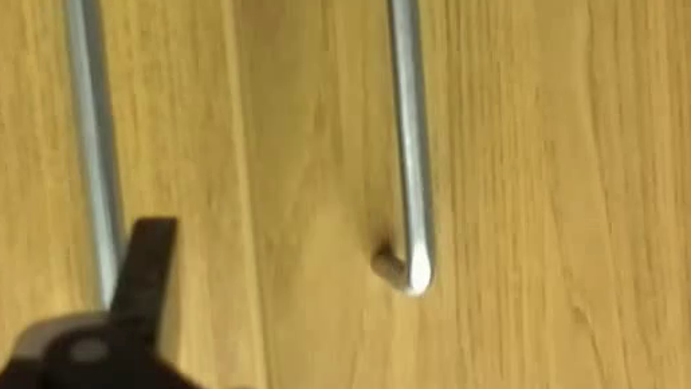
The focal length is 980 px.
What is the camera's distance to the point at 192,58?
255 millimetres

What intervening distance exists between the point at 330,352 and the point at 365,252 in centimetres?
3.0

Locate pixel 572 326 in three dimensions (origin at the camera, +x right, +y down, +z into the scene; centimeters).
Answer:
(6.9, 4.0, 31.5)

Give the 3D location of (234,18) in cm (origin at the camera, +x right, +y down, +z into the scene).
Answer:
(-3.0, -4.7, 25.9)

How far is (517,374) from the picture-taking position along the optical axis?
0.31m

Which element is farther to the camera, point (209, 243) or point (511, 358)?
point (511, 358)

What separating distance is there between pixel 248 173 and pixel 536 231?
0.302ft

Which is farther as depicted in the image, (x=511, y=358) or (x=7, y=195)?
(x=511, y=358)

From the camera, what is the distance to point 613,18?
300 mm

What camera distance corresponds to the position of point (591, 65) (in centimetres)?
30.1

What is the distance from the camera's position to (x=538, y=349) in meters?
0.31

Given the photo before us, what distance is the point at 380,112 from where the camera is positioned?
0.28m

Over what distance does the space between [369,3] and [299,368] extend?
10.5cm

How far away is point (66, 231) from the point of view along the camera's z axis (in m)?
0.26

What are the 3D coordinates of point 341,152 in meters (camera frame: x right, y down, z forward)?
(-0.002, -0.012, 0.277)

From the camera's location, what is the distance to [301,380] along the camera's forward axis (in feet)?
0.94

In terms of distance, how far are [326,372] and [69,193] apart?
3.57 inches

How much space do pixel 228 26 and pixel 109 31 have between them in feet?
0.10

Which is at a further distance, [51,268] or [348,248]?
[348,248]

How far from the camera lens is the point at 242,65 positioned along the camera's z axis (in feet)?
0.86

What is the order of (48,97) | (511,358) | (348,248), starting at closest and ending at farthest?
1. (48,97)
2. (348,248)
3. (511,358)

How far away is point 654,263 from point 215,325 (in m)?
0.14

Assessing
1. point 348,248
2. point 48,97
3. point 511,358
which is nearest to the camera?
point 48,97
